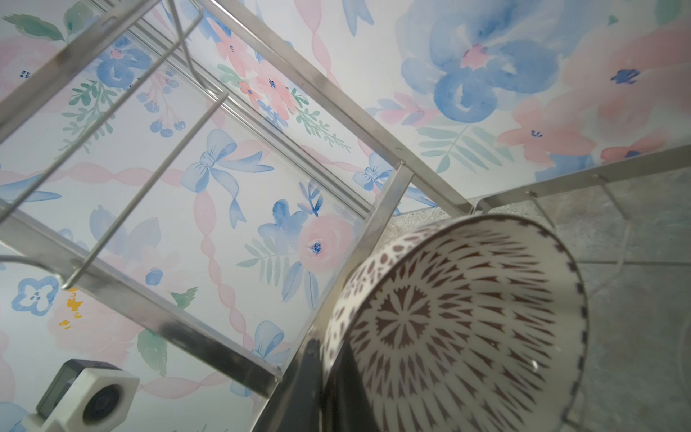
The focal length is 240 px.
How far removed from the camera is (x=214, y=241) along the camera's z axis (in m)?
0.505

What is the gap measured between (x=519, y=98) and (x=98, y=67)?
698mm

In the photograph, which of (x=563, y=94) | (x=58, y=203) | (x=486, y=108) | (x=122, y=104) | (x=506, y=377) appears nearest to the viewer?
(x=506, y=377)

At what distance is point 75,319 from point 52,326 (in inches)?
1.24

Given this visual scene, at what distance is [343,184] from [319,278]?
8.35 inches

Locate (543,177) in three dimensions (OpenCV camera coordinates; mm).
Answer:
(230, -39, 260)

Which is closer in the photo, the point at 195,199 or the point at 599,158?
the point at 599,158

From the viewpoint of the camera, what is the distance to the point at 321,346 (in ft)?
0.267

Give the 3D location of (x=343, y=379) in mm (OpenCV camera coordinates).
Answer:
(4, 45, 71)

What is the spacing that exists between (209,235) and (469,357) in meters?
0.496

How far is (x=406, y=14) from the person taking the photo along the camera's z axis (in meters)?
0.223

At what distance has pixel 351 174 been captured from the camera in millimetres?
518

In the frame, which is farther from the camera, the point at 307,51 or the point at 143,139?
the point at 143,139

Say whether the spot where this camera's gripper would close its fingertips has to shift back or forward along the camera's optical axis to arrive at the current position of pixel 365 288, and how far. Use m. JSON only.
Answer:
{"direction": "back", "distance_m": 0.020}

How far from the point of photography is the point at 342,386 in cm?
6.9

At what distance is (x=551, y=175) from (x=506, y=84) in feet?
0.354

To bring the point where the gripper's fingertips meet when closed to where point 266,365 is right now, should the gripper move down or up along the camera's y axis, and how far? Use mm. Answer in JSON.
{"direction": "down", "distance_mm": 28}

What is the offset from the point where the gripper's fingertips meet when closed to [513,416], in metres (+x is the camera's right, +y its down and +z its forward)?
(0.087, 0.038, 0.020)

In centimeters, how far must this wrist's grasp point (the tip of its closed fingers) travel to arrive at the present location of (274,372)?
6.0

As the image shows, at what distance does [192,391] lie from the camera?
464 mm

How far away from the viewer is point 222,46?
0.423 metres

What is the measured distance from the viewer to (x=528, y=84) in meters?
0.208

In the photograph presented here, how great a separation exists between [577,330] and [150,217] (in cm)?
58.8

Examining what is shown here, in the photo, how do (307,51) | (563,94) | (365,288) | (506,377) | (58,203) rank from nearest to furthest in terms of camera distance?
(365,288) → (506,377) → (563,94) → (307,51) → (58,203)

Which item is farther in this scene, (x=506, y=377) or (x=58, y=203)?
(x=58, y=203)

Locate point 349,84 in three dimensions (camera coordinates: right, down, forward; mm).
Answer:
(26, -166, 326)

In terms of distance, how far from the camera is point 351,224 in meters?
0.605
